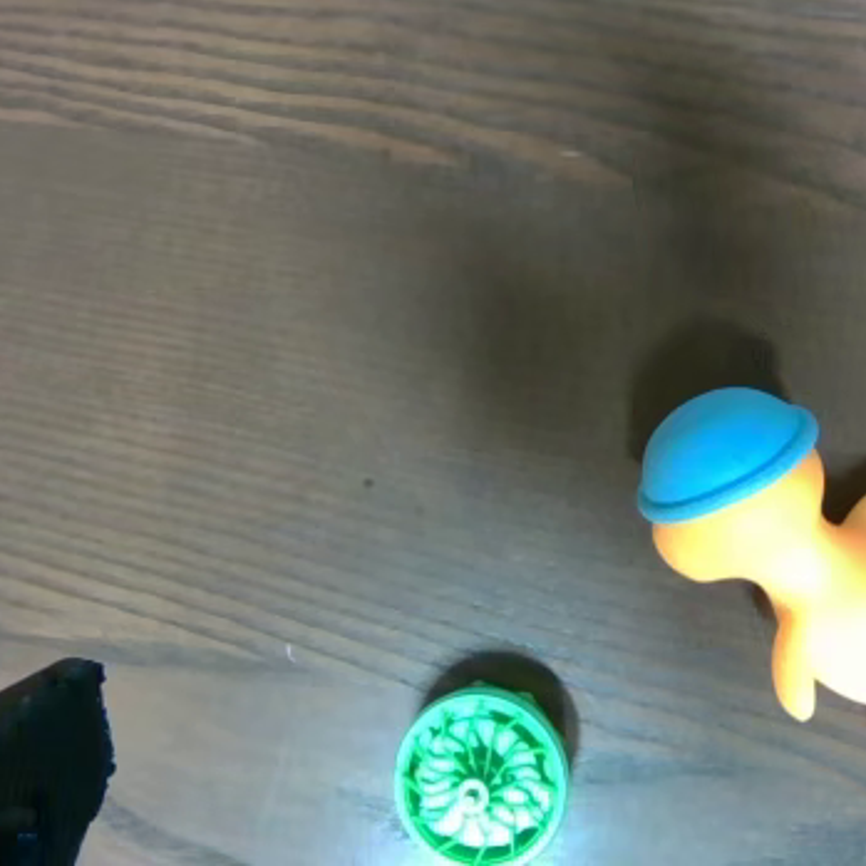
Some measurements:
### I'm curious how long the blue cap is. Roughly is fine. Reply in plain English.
About 5 cm, I think.

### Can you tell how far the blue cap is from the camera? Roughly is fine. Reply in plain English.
Around 21 cm.

